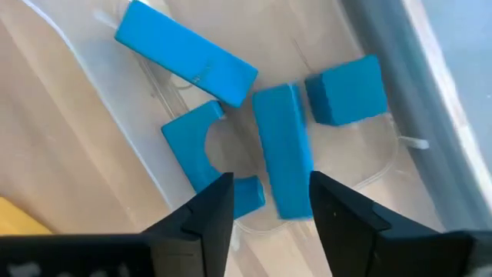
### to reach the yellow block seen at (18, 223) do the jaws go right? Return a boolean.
False

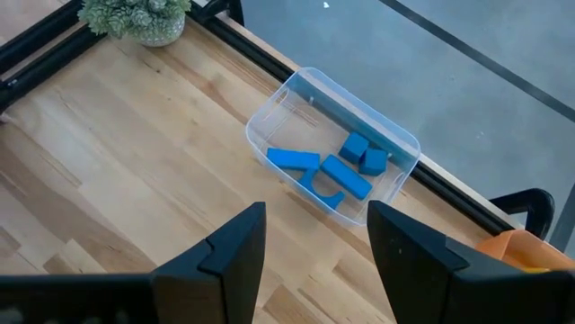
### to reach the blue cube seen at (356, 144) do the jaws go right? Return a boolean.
True

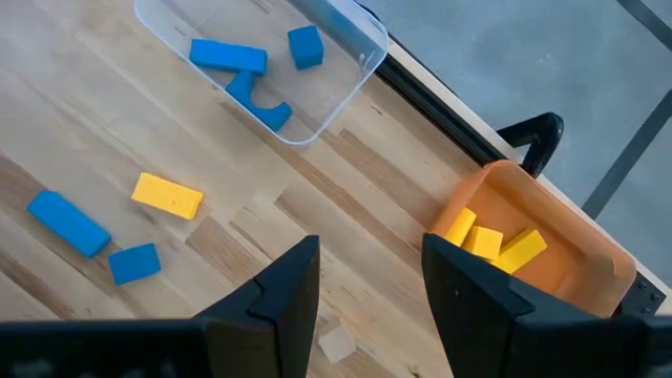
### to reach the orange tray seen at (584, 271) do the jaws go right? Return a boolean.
True

